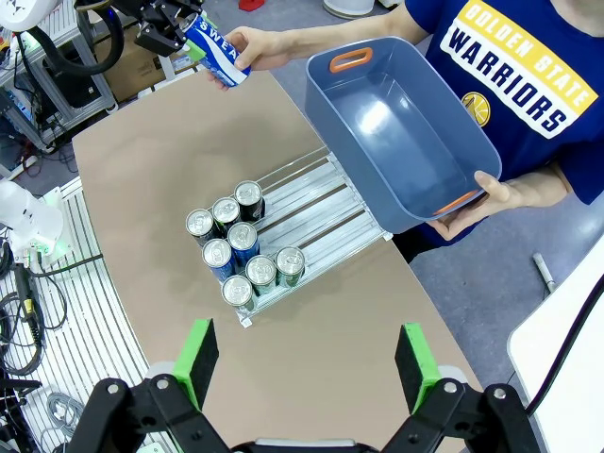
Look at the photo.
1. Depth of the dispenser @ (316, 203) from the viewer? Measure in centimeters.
76.4
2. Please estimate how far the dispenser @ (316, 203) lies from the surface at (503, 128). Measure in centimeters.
42.9
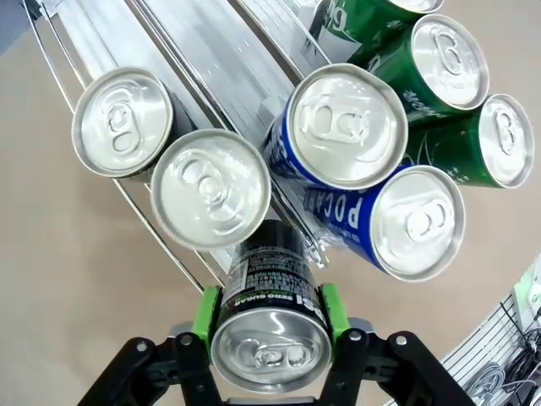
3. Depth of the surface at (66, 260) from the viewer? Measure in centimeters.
24.3
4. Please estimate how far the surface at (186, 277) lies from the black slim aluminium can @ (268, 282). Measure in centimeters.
15.9
